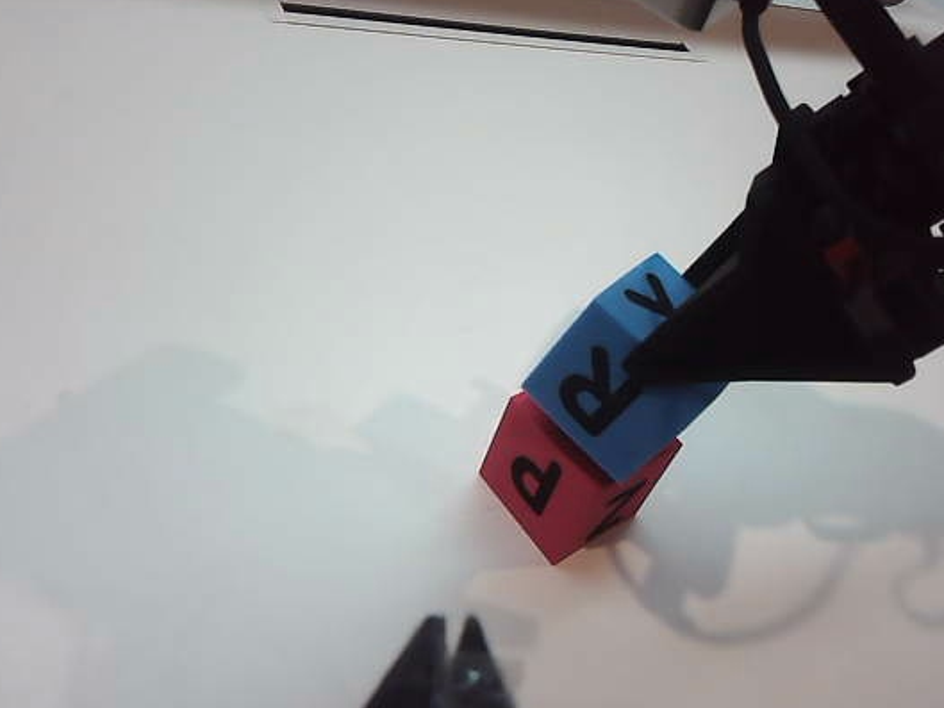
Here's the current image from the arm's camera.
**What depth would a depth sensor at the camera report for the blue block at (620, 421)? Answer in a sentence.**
It's roughly 28.4cm from the lens.

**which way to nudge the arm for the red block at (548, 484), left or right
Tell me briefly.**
Right, I think.

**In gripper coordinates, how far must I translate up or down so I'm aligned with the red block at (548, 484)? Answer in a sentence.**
Move 12.8cm down.

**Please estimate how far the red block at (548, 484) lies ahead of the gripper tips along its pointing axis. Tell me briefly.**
18.2cm from the fingertips.

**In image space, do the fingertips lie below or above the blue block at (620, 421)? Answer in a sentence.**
The fingertips appear below the blue block at (620, 421) in the photo.

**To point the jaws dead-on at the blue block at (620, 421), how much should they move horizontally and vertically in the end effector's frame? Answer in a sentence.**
Shift 3.9cm to the right and 8.8cm down.

